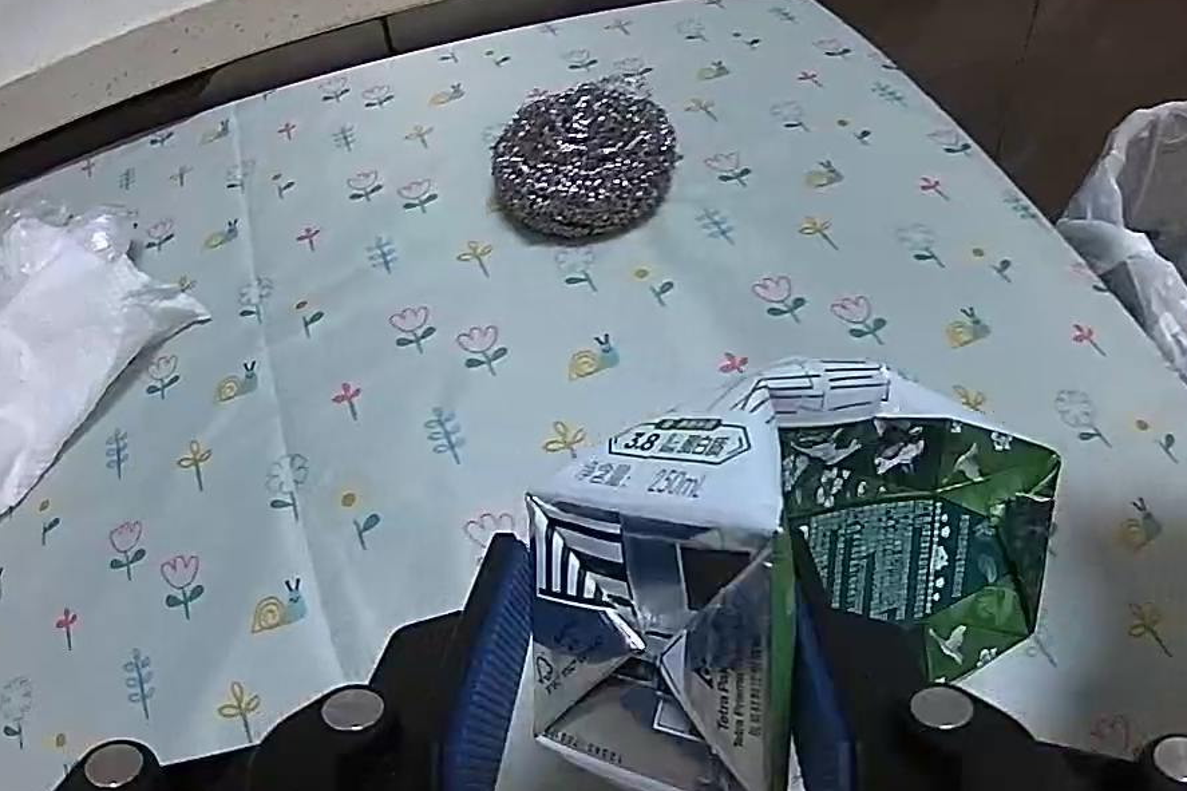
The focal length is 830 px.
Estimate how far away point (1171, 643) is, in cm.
20.4
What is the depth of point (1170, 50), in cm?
69.0
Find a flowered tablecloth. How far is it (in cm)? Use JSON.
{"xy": [372, 406], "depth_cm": 27.9}
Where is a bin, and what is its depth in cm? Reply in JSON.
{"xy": [1162, 217], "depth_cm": 44.6}
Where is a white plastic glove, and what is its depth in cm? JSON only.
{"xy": [39, 351], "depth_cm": 27.9}
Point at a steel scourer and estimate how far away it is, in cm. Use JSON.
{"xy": [582, 162], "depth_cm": 31.1}
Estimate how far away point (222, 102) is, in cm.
42.1
